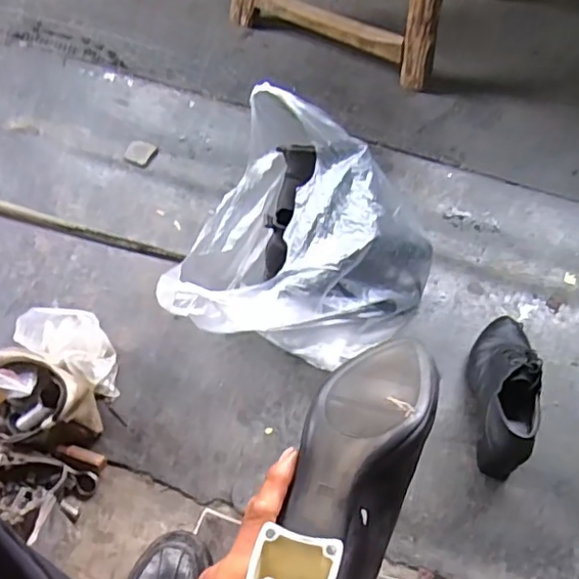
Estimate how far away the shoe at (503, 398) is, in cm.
79.2
